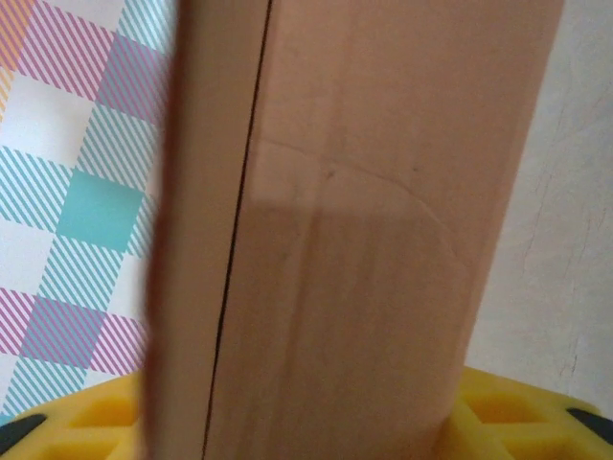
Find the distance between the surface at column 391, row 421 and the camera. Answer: ~0.063 meters
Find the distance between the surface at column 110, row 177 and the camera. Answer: ~0.486 meters
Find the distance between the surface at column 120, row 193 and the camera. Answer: ~0.492 meters
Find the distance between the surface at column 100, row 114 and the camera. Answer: ~0.469 meters
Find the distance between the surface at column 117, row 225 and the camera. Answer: ~0.499 meters
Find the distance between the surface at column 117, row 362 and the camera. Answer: ~0.532 meters
